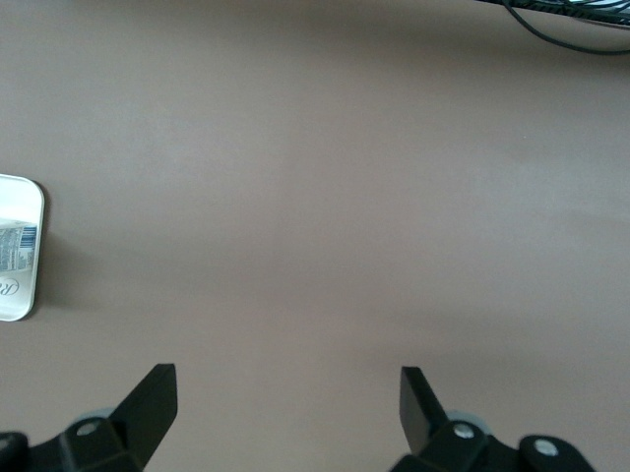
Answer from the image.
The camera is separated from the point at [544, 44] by five hundred sixty-nine millimetres.
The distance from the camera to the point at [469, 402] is six hundred three millimetres.
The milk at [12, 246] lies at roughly five hundred forty millimetres from the camera.
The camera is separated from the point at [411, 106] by five hundred seventy-three millimetres.
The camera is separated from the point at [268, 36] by five hundred sixty-five millimetres.
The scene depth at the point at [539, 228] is five hundred eighty-seven millimetres.
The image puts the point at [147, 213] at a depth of five hundred eighty-one millimetres.
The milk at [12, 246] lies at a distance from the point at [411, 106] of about six hundred seventeen millimetres.
